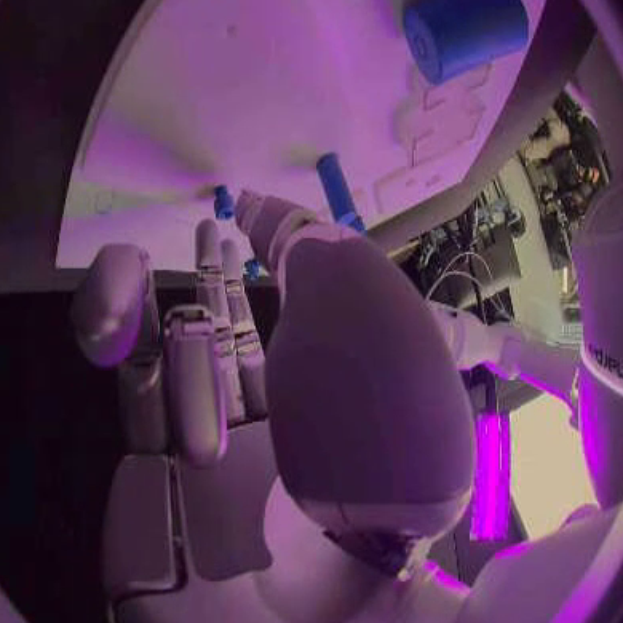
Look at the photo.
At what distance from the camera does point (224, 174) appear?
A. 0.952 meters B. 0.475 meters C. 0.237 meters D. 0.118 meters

D. 0.118 meters

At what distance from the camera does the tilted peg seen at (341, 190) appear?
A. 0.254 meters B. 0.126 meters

B. 0.126 meters

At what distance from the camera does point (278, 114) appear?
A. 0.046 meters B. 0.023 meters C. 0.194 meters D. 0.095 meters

D. 0.095 meters

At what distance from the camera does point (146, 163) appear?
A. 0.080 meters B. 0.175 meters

A. 0.080 meters

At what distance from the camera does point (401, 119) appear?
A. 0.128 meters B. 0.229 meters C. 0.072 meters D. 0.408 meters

A. 0.128 meters

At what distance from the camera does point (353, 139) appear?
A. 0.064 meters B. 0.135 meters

B. 0.135 meters

